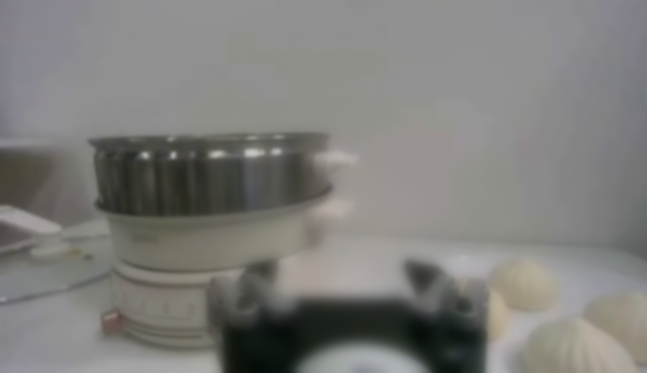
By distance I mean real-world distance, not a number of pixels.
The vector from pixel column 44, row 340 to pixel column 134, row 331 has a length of 12.7 cm.
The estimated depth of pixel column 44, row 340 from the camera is 38.1 cm.
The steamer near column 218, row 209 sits 31.1 cm from the camera.
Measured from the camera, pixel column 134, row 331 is 35.1 cm away.
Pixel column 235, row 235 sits 32.4 cm from the camera.
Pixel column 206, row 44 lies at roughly 72.2 cm from the camera.
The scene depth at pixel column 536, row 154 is 60.1 cm.
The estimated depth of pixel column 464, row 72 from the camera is 60.4 cm.
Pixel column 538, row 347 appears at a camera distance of 29.4 cm.
